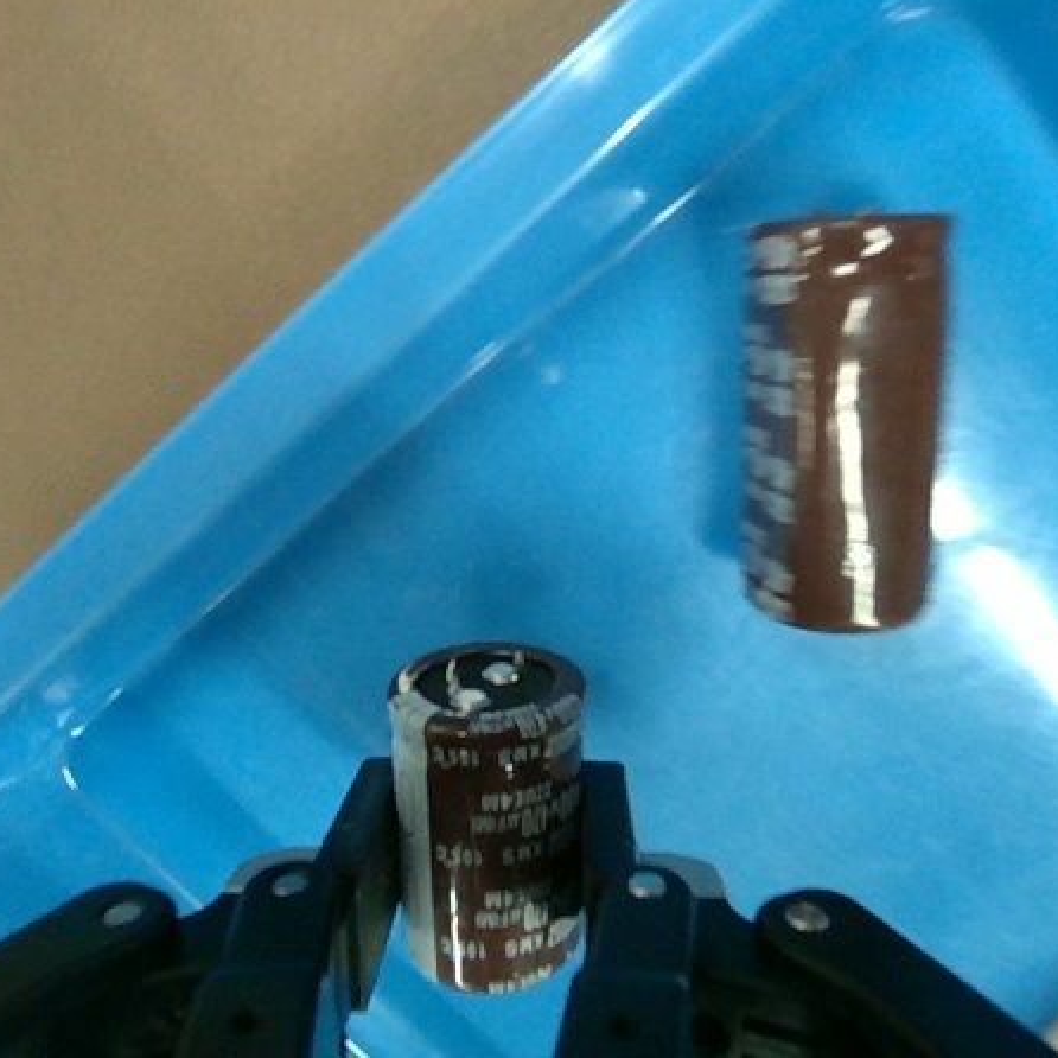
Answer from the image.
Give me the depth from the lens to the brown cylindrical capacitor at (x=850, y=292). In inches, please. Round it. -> 5 inches
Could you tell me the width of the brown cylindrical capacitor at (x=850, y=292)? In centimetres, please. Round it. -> 3 centimetres
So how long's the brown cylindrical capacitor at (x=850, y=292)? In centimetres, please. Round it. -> 6 centimetres
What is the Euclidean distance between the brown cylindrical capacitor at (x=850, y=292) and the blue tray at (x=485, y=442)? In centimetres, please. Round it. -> 7 centimetres
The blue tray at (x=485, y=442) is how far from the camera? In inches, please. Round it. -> 6 inches
